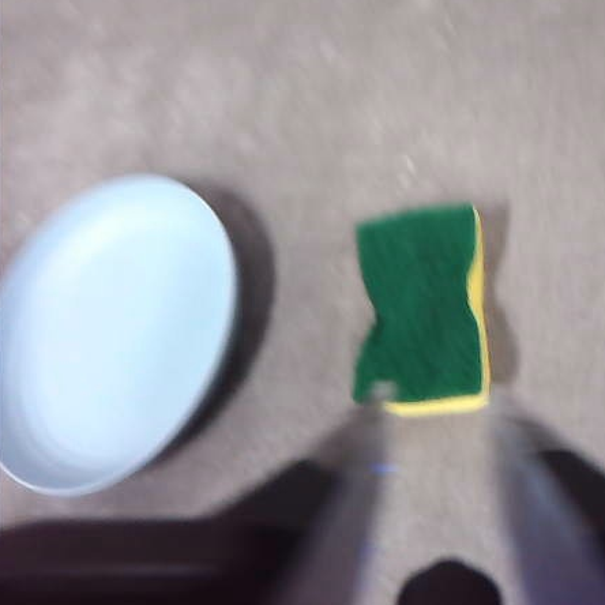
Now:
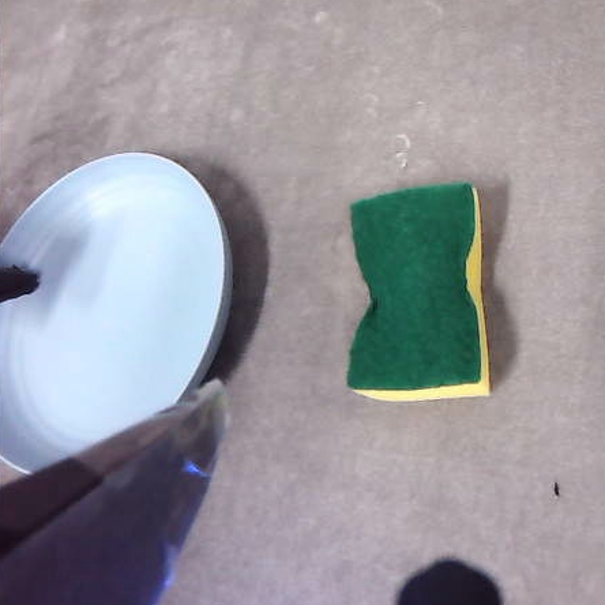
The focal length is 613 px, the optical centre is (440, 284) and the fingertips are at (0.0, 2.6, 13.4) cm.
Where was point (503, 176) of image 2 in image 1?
[503, 197]
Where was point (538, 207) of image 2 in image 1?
[538, 227]
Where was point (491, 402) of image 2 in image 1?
[492, 414]
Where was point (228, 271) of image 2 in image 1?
[235, 291]
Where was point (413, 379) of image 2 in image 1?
[416, 392]
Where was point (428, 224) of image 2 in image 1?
[431, 245]
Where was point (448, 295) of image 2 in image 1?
[451, 312]
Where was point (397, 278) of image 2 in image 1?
[401, 297]
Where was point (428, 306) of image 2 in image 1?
[430, 323]
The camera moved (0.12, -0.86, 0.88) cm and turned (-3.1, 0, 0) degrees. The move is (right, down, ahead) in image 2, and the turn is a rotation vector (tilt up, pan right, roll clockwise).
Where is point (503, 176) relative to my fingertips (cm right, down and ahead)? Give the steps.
Match in image 1: (503, 197)
Lens distortion: small
Without the rotation = (503, 197) rotated by (3.1, 0, 0) degrees = (504, 163)
Shift in y = 163 − 176 = -13 px
Pixels from centre = 163 − 284 = -121 px
Depth = (focal length × move down − pixels from centre × move ahead) / shift = (613 × (-0.86) − (-121) × 0.88) / (-13) = (-527.18 − (-106.48)) / (-13) = -420.7 / (-13) = 32.4 cm
Right of the camera = (x − centre x) × depth / focal length = (503 − 440) × 32.4 / 613 = 3.3 cm
Down from the camera = (y − centre y) × depth / focal length = (176 − 284) × 32.4 / 613 = -5.7 cm
From the fingertips = (right, down, depth) − fingertips = (3.3, -5.7, 32.4) − (0.0, 2.6, 13.4) = (3.3, -8.3, 19.0) cm
Between the fingers? no
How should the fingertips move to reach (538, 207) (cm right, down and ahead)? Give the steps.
Match in image 1: (538, 227)
Lens distortion: small
Without the rotation = (538, 227) rotated by (3.1, 0, 0) degrees = (539, 193)
Shift in y = 193 − 207 = -14 px
Pixels from centre = 193 − 284 = -91 px
Depth = (focal length × move down − pixels from centre × move ahead) / shift = (613 × (-0.86) − (-91) × 0.88) / (-14) = (-527.18 − (-80.08)) / (-14) = -447.1 / (-14) = 31.9 cm
Right of the camera = (x − centre x) × depth / focal length = (538 − 440) × 31.9 / 613 = 5.1 cm
Down from the camera = (y − centre y) × depth / focal length = (207 − 284) × 31.9 / 613 = -4.0 cm
From the fingertips = (right, down, depth) − fingertips = (5.1, -4.0, 31.9) − (0.0, 2.6, 13.4) = (5.1, -6.6, 18.5) cm
Between the fingers? no
